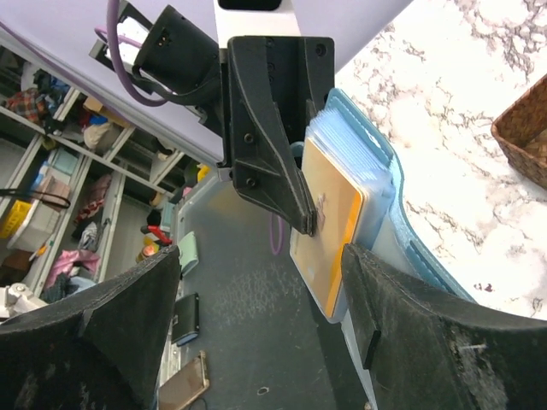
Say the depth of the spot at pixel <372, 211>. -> ~13.3 centimeters
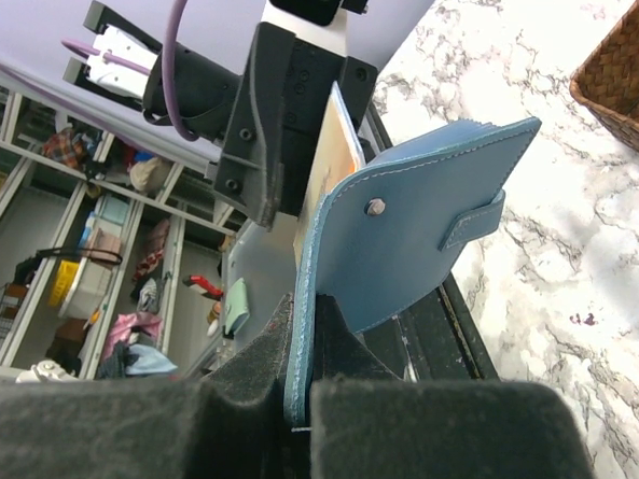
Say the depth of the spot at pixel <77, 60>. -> ~46.7 centimeters
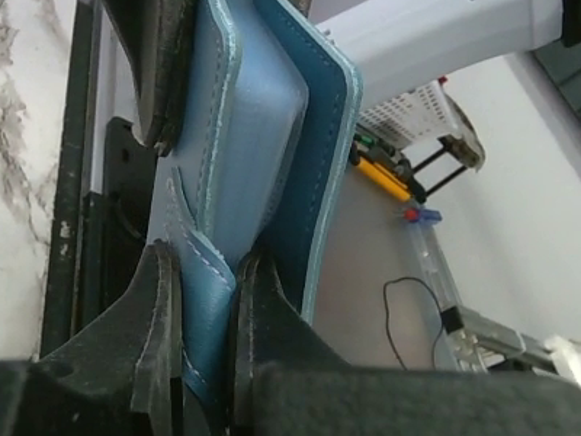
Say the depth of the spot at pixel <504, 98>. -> ~256.5 centimeters
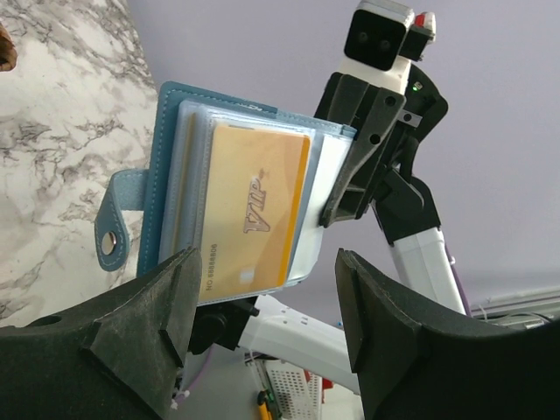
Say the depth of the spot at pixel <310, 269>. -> ~22.8 centimeters
